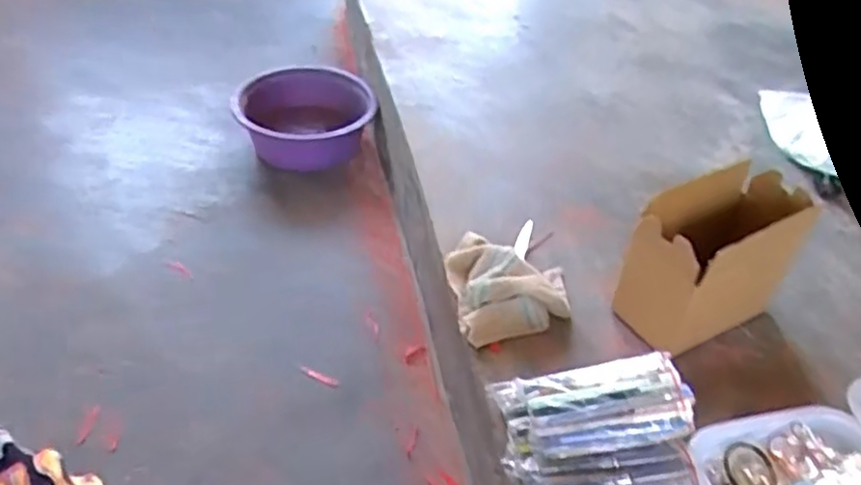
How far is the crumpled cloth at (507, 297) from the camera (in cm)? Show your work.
Endpoints: (471, 231), (499, 341)
True size ~ 15.0 cm
Apparent size = sqrt((499 - 471)**2 + (341 - 231)**2) = 114 px
Focal length ~ 680 px
Depth = focal length * true size / apparent size = 680 * 15.0 / 114 = 89.5 cm
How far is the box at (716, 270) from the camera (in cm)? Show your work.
Endpoints: (772, 170), (666, 351)
True size ~ 25.9 cm
Apparent size = sqrt((772 - 666)**2 + (351 - 170)**2) = 210 px
Depth = focal length * true size / apparent size = 680 * 25.9 / 210 = 83.9 cm
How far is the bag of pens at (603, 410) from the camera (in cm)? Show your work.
Endpoints: (501, 460), (695, 422)
True size ~ 19.5 cm
Apparent size = sqrt((695 - 501)**2 + (460 - 422)**2) = 198 px
Depth = focal length * true size / apparent size = 680 * 19.5 / 198 = 67.0 cm
